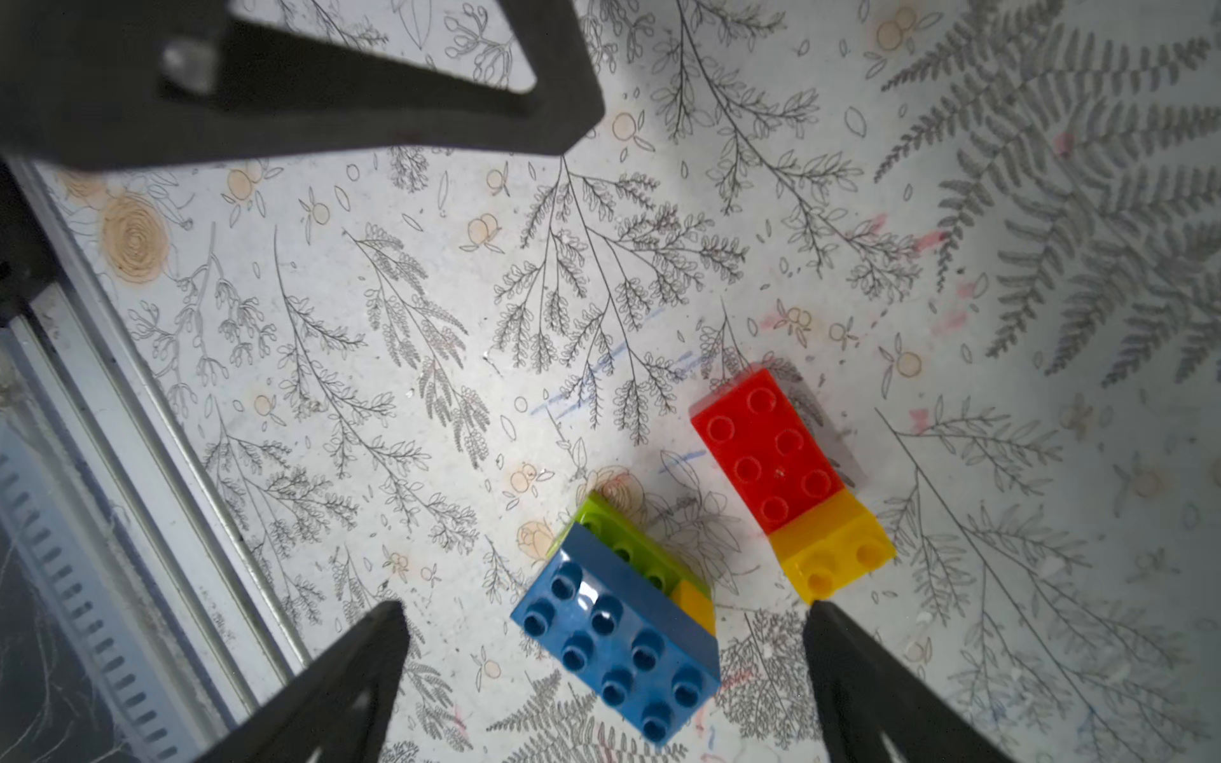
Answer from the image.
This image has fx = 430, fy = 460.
Not the length, the width: how wide is the small yellow plastic brick located at column 833, row 544, in cm?
Answer:
3.1 cm
distance from camera to the red studded plastic brick located at column 760, row 443, in cm?
Answer:
15.0 cm
Farther one, the blue plastic brick located at column 591, row 610 or the lime-green studded plastic brick located at column 638, row 549?
Answer:
the lime-green studded plastic brick
Give me the longest visible dimension of the red studded plastic brick located at column 760, row 443. I need it in cm.
Answer:
4.9 cm
I'm about to grab the red studded plastic brick located at column 760, row 443. How wide is it, in cm?
Answer:
3.1 cm
Report the longest visible dimension of the blue plastic brick located at column 591, row 610. I need it in cm.
Answer:
6.2 cm
What distance separates the lime-green studded plastic brick located at column 638, row 549 from the small yellow plastic brick located at column 833, row 544, in cm?
Answer:
7.2 cm
